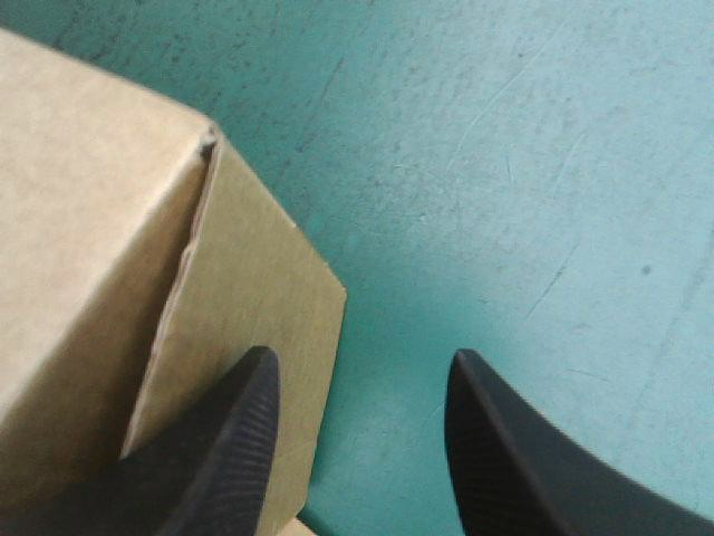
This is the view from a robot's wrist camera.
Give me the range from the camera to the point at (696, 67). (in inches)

It's about 10.0in away.

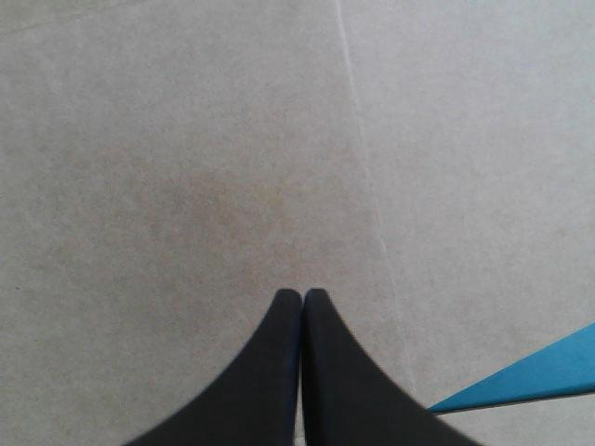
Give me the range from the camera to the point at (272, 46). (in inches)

It's about 6.4in away.

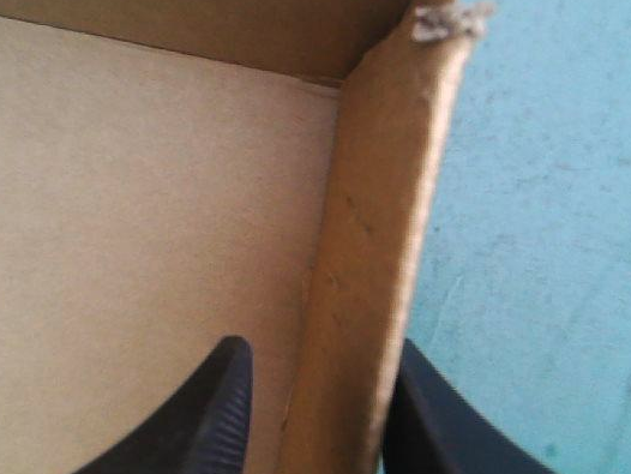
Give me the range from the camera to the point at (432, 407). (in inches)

It's about 3.6in away.

